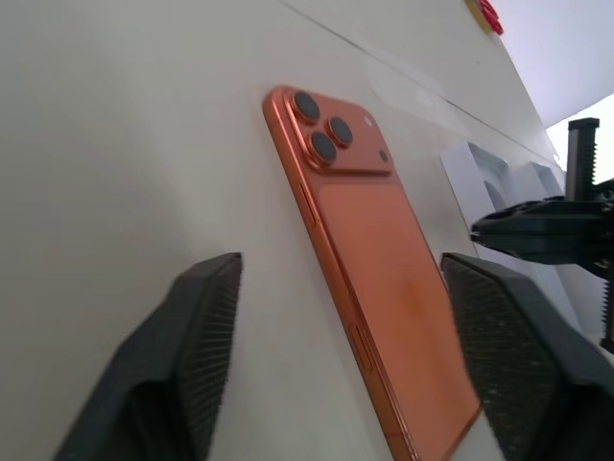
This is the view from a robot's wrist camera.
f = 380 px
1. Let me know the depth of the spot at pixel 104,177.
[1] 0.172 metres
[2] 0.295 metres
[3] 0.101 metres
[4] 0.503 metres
3
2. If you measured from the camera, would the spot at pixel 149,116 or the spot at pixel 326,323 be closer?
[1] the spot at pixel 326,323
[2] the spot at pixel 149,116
2
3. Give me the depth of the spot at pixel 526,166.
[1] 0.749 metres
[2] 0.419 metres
2
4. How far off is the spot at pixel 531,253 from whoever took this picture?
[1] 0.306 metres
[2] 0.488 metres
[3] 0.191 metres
3
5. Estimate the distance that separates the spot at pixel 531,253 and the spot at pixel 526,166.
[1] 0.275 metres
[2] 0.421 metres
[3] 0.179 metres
1
